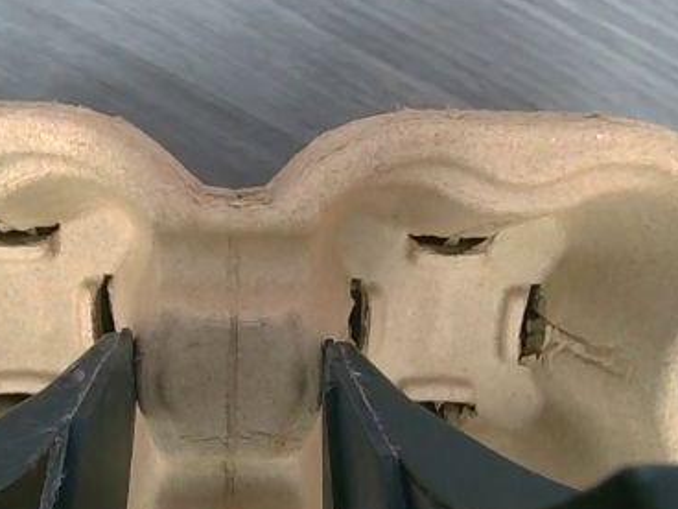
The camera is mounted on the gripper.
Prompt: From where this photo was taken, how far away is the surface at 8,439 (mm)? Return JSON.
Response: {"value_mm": 85}

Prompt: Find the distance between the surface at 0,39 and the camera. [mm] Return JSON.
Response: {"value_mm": 201}

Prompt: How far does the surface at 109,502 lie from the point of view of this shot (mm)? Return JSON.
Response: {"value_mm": 115}

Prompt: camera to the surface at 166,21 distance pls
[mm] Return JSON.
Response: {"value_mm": 206}

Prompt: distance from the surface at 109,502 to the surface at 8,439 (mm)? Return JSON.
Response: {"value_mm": 35}

